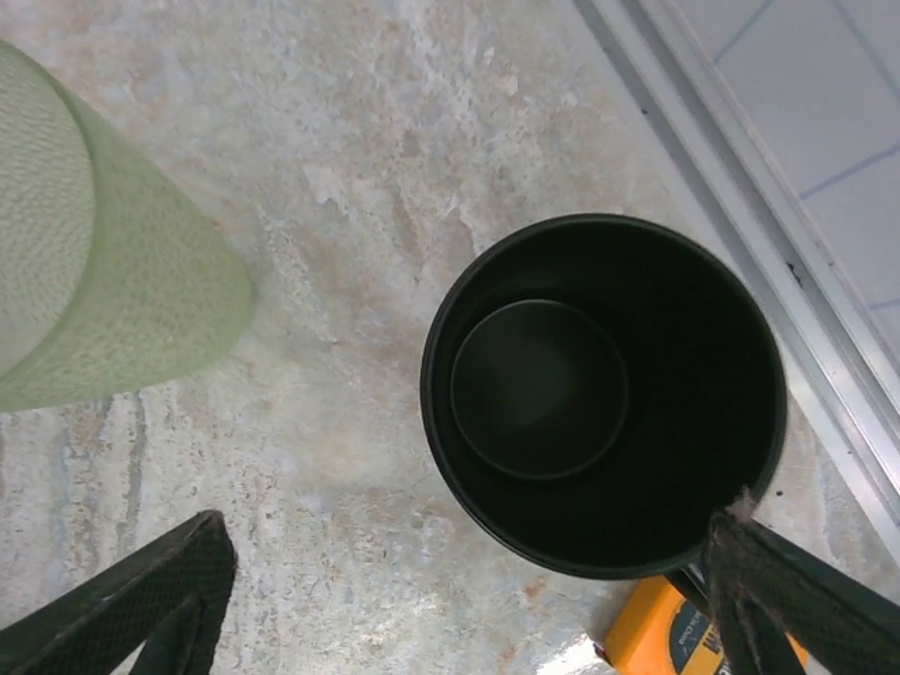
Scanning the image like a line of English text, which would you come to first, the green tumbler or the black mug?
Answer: The green tumbler
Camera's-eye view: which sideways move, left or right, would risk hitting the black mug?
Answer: Right
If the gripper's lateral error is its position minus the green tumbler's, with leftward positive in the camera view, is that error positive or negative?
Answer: Negative
